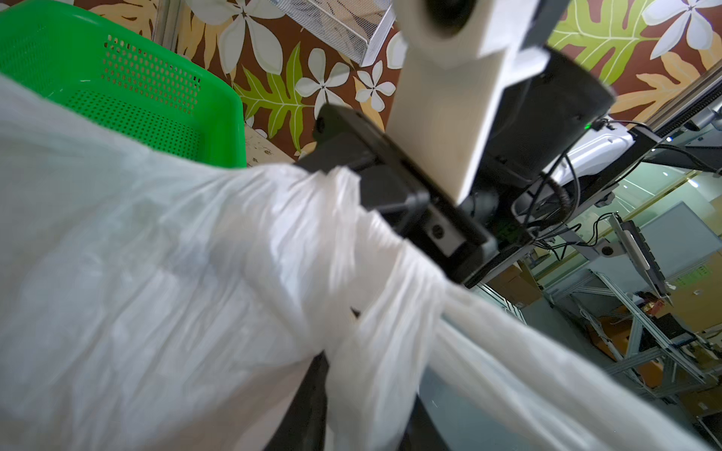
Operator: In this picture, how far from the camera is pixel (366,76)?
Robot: 60.4cm
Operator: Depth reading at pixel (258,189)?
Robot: 6.3cm
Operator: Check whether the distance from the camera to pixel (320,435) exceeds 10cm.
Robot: no
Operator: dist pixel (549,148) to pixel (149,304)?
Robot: 18.0cm
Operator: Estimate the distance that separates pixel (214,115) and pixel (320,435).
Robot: 57.0cm
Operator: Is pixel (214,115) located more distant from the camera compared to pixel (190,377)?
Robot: yes
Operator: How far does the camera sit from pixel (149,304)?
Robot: 6.0cm
